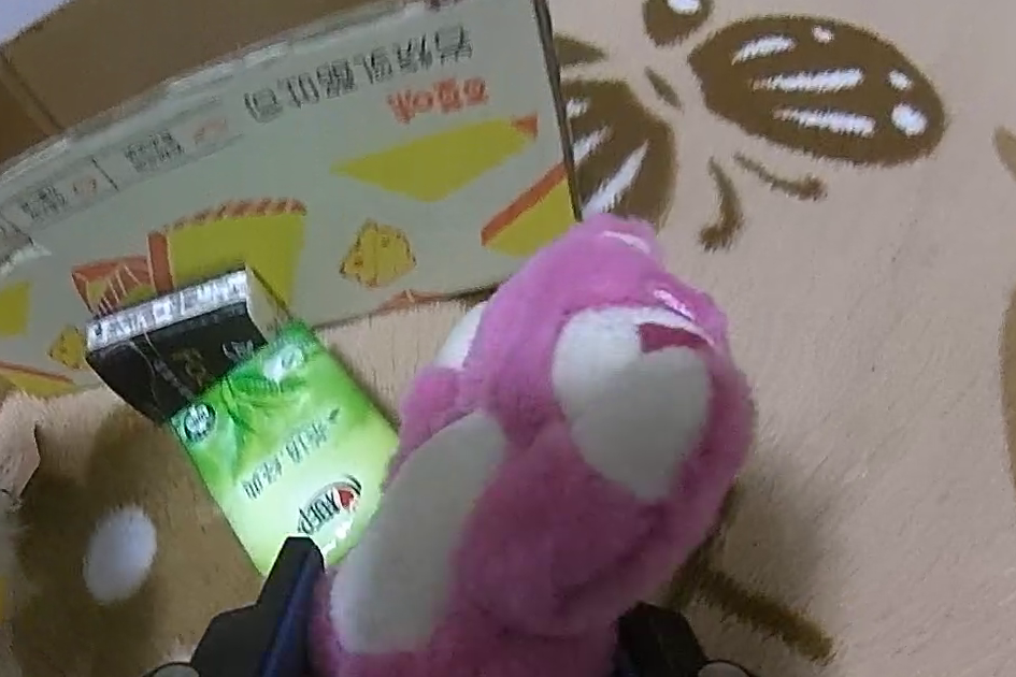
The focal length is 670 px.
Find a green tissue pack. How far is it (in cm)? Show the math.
Location: (285, 440)
Endpoints: (224, 513), (367, 398)
Size in the image = sqrt((367 - 224)^2 + (513 - 398)^2) = 184 px
True size: about 5.1 cm
Depth = focal length * true size / size in the image = 670 * 5.1 / 184 = 18.6 cm
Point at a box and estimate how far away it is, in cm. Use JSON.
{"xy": [315, 90], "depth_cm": 14.6}
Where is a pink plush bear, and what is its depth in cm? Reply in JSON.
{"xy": [577, 430], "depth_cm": 7.9}
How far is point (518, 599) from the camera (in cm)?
7.9
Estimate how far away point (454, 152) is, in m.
0.169
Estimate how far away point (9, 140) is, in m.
0.252
